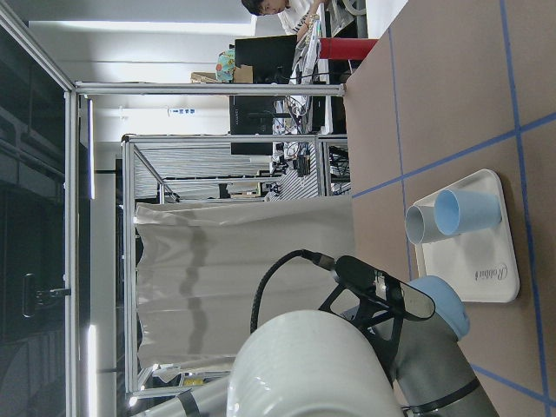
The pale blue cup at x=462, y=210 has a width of seven centimetres.
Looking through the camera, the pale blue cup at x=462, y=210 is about sixty-three centimetres away.
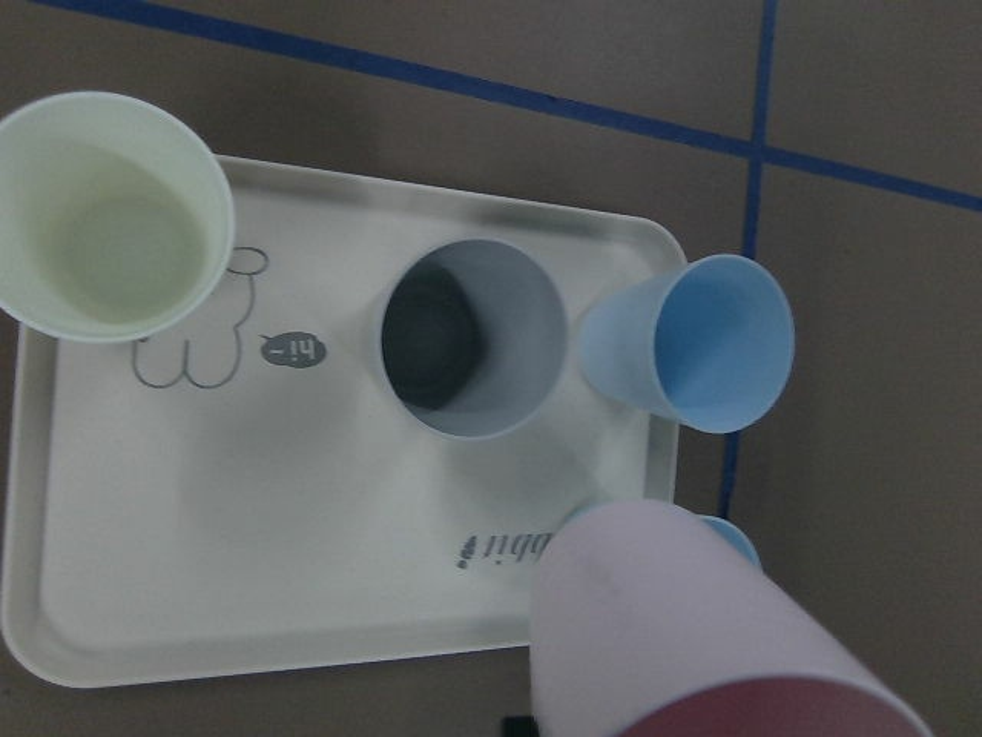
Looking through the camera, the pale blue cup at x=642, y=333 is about thirty centimetres away.
